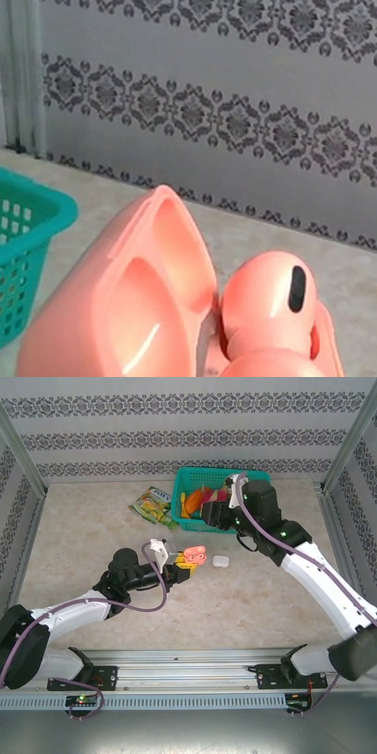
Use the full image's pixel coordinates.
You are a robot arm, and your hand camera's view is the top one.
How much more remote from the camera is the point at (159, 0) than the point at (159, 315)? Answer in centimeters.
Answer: Close to 64.5 cm.
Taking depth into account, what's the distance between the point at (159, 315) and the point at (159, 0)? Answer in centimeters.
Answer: That's roughly 68.4 cm.
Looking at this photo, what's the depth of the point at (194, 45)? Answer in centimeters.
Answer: The depth is 71.9 cm.
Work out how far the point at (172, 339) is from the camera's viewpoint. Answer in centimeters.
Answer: I'd say 7.3 cm.
